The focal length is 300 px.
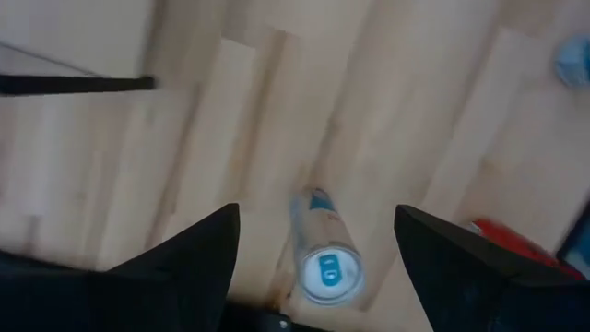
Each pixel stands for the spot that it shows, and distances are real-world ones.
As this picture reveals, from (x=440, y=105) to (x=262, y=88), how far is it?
196 millimetres

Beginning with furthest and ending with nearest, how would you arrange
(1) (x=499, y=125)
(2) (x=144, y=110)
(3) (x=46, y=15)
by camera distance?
(1) (x=499, y=125) > (2) (x=144, y=110) > (3) (x=46, y=15)

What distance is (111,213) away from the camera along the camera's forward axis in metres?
0.34

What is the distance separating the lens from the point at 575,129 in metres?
0.34

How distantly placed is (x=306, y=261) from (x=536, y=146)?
31.5 centimetres

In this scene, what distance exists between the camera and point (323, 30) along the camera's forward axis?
0.30 metres

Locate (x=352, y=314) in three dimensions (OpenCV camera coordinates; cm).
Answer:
(7.4, 19.2, 39.4)

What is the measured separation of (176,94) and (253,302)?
268mm

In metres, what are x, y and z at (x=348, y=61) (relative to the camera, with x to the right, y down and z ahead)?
(0.053, -0.113, 0.312)

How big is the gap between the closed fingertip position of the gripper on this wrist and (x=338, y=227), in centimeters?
15.1

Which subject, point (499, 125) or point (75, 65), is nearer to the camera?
point (75, 65)

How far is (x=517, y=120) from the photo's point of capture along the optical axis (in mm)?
336

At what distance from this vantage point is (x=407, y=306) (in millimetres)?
395

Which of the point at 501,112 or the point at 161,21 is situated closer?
the point at 161,21

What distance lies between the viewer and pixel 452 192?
355 millimetres

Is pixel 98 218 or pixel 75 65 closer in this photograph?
pixel 75 65

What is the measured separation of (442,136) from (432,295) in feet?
0.95

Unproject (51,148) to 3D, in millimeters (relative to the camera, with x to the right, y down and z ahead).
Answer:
(-268, -23, 321)

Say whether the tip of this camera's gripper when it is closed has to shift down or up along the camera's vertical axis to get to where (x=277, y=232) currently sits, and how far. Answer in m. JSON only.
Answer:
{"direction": "down", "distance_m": 0.057}

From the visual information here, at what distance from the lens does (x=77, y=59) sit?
25.8 centimetres

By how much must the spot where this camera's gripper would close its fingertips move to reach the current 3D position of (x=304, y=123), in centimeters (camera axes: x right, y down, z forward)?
(-0.2, -6.9, 21.7)

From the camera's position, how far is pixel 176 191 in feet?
1.11

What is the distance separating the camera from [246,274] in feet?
1.22

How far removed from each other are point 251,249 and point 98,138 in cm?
21.1

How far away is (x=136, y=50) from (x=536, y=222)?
0.49 metres

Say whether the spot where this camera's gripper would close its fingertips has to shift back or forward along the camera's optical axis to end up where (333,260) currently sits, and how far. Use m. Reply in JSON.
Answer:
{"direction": "forward", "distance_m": 0.109}

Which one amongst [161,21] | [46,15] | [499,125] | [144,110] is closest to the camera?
[46,15]
